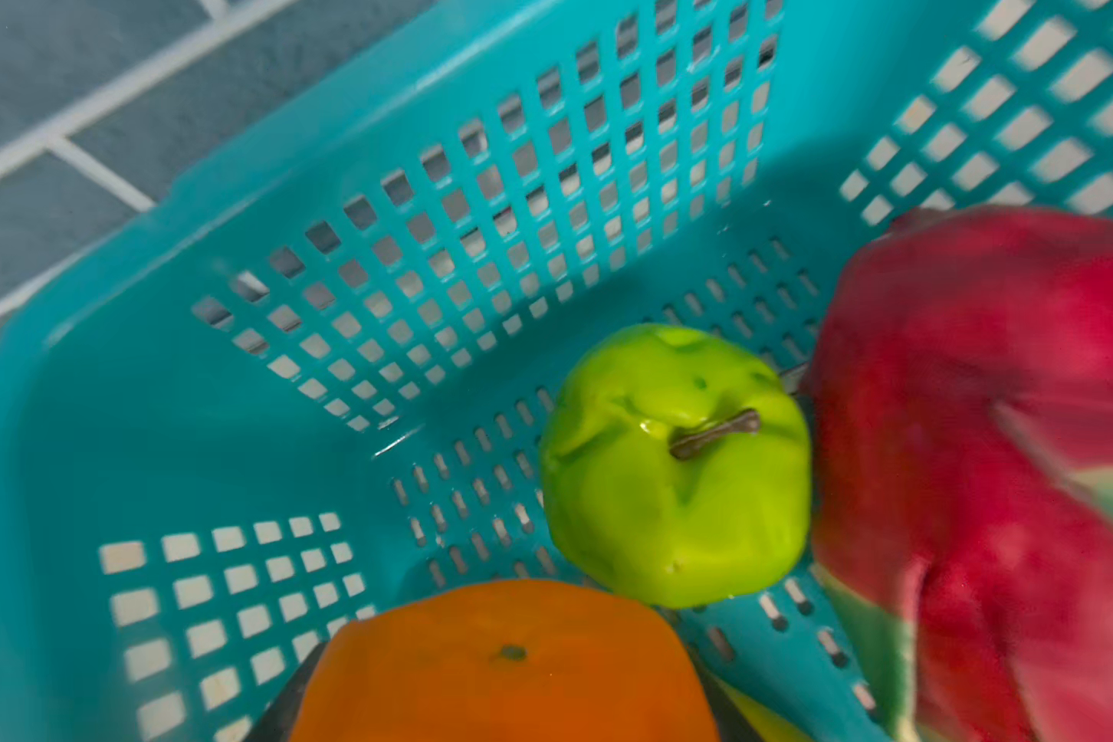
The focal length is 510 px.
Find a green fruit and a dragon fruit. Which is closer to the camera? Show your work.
Green fruit: pixel (676, 446), depth ≈ 11.5 cm
Dragon fruit: pixel (1029, 379), depth ≈ 8.5 cm
Comparison: 8.5 < 11.5
Closer: dragon fruit
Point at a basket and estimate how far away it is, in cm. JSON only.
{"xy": [778, 53], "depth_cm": 13.9}
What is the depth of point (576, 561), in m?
0.126
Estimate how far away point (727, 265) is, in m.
0.184
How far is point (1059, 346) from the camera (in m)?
0.085
